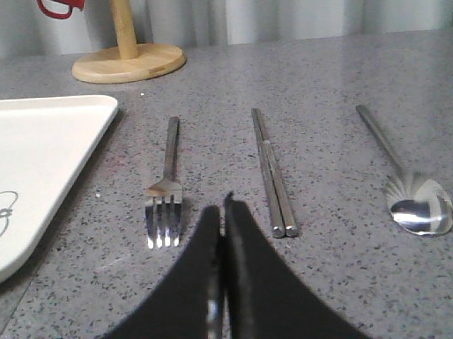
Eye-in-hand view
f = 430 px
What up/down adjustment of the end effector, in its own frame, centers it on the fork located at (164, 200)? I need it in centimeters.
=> down 7.1 centimeters
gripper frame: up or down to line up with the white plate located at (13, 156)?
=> down
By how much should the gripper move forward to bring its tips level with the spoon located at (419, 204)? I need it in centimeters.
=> ~12.7 centimeters
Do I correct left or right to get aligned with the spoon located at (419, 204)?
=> right
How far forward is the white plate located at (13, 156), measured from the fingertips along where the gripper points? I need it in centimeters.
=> ~23.4 centimeters
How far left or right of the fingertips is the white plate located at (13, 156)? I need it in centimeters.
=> left 17.7 centimeters
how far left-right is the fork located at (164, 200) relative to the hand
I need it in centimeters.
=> left 3.7 centimeters
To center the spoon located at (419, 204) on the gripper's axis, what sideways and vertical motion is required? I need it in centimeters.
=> right 11.5 centimeters, down 6.8 centimeters
